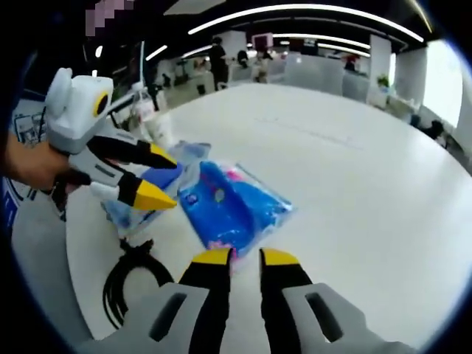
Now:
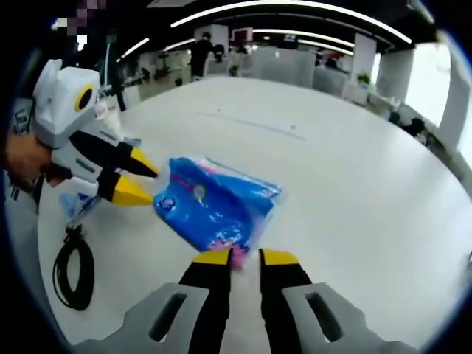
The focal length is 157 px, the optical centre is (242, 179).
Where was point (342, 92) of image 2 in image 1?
[366, 97]
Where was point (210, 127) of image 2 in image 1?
[275, 135]
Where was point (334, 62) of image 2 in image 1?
[352, 65]
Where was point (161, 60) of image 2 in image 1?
[180, 67]
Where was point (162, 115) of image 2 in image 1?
[213, 120]
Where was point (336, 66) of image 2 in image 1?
[354, 68]
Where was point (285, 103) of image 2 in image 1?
[329, 113]
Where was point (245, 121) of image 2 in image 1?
[305, 130]
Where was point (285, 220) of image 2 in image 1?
[365, 219]
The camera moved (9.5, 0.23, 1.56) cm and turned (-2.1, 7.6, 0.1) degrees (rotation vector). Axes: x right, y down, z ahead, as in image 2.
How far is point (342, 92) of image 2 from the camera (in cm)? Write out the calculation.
In image 1: (366, 97)
Lens distortion: too large to triangulate
Depth by eye ≈ 123.5 cm
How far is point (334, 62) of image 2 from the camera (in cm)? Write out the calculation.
In image 1: (352, 65)
Lens distortion: too large to triangulate
Depth by eye ≈ 322.5 cm
